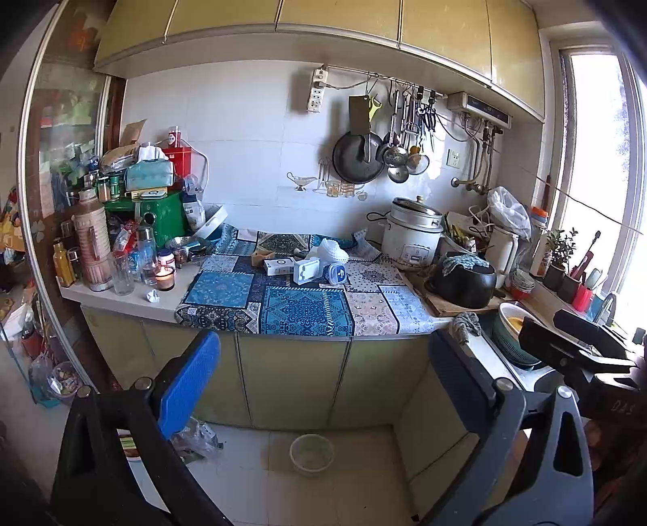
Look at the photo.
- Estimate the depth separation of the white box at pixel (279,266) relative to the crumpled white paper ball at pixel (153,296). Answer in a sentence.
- My estimate is 0.259 meters.
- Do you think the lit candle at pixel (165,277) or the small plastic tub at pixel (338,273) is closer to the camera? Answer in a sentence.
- The lit candle is nearer.
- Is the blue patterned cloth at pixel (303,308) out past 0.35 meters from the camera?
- yes
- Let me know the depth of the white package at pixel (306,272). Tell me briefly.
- About 0.828 meters from the camera.
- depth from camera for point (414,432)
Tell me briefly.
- Estimated at 0.810 meters.
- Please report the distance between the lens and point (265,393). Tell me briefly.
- Estimated at 0.807 meters.
